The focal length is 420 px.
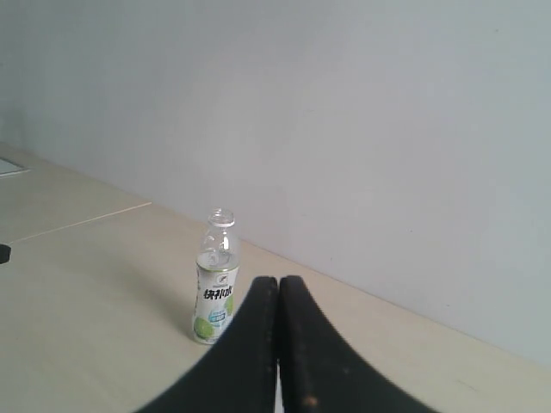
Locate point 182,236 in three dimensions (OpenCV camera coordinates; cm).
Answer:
(-22.9, 11.6, 105.4)

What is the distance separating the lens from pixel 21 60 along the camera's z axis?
1443 millimetres

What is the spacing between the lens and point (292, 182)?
0.947 meters

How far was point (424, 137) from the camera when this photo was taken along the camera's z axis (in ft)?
2.481

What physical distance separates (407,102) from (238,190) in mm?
460

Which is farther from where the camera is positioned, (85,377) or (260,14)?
(260,14)

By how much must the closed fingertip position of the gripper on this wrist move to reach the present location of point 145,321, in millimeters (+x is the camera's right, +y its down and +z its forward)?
(-223, 192, 611)

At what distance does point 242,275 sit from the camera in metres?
0.900

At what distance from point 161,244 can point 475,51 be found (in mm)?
751

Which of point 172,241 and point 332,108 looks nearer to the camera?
point 332,108

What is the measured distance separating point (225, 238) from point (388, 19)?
46.5 centimetres

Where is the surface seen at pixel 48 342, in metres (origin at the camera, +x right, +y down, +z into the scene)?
(-0.349, 0.237, 0.662)

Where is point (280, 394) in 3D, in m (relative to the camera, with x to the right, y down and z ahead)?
(0.001, 0.050, 0.105)

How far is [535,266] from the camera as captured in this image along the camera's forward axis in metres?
0.710

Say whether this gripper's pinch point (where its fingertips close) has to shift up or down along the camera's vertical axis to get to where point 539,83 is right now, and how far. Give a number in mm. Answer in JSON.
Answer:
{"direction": "up", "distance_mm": 192}

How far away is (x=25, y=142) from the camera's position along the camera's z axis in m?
1.579

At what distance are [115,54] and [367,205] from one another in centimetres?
78.7

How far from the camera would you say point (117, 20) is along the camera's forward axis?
111.4 cm

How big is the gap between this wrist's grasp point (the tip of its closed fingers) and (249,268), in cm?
82.9

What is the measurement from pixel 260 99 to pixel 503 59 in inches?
18.49

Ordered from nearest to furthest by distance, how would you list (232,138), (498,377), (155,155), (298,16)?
(498,377) → (298,16) → (232,138) → (155,155)

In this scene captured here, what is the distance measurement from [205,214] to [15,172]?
0.680 m

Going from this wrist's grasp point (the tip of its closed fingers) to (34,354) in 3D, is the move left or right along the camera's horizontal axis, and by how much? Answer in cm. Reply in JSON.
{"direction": "left", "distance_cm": 35.7}

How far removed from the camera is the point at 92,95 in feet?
4.138

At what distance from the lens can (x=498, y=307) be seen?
763 mm

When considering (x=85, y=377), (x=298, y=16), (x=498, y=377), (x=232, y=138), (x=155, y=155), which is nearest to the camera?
(x=85, y=377)

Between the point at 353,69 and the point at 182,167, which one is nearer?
the point at 353,69
